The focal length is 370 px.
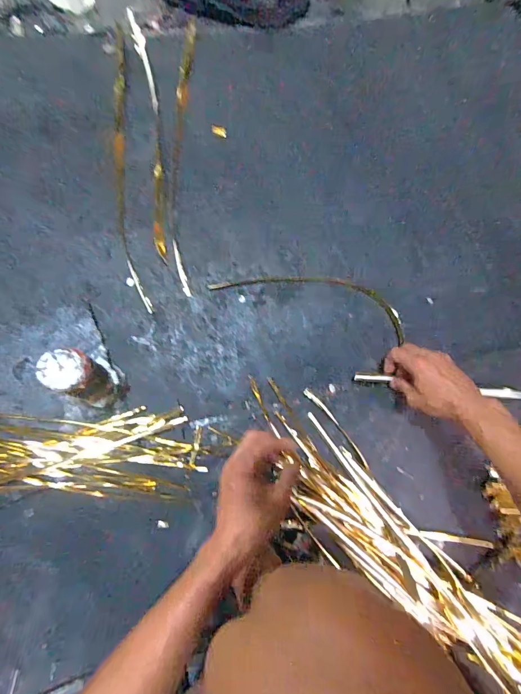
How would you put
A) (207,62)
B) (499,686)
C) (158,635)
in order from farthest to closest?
1. (207,62)
2. (499,686)
3. (158,635)

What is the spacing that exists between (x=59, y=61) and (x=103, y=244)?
12.71 inches

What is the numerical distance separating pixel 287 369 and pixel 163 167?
1.273 feet

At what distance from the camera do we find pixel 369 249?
2.084ft

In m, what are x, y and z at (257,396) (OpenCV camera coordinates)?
(-0.004, 0.077, 0.582)

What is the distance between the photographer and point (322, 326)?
0.634m

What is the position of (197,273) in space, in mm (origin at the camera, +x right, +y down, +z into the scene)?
(-102, -120, 599)

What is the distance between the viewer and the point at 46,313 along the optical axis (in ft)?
1.795

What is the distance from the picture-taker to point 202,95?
24.52 inches

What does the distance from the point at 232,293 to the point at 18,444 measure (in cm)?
38.4

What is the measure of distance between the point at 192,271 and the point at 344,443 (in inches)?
14.69

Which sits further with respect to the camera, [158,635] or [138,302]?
[138,302]

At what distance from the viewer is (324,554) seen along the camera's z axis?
56.9 centimetres

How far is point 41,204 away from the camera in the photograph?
22.21 inches

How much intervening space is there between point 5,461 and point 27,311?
21.5 centimetres

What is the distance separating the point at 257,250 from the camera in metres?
0.618

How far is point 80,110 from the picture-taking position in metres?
0.598

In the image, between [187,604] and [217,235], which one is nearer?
[187,604]

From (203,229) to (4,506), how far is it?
1.651 ft

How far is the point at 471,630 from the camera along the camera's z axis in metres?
0.553

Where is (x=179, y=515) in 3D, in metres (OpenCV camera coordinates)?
(-0.122, 0.254, 0.560)

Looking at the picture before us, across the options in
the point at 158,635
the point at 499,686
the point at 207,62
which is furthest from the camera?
the point at 207,62

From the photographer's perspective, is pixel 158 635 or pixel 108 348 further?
pixel 108 348
